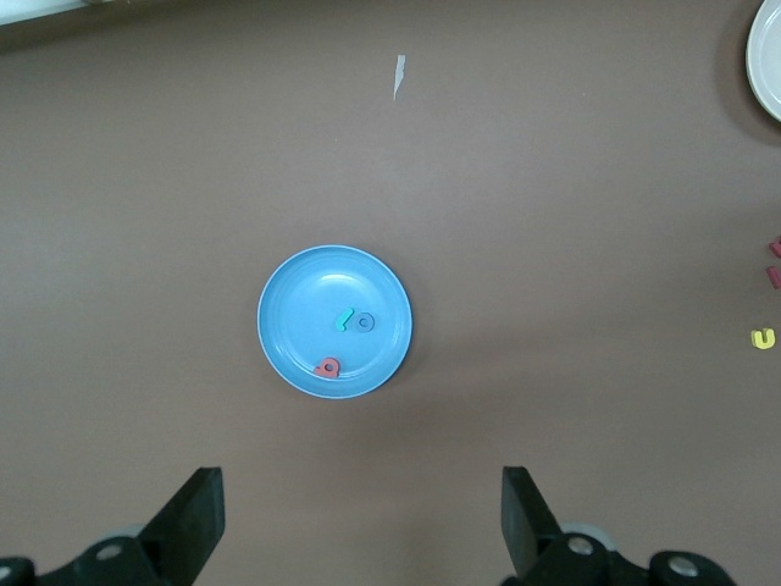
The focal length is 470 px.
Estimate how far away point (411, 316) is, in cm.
61.6
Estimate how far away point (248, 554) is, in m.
0.667
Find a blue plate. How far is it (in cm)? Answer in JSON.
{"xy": [334, 308], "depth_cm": 61.4}
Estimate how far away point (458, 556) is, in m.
0.646
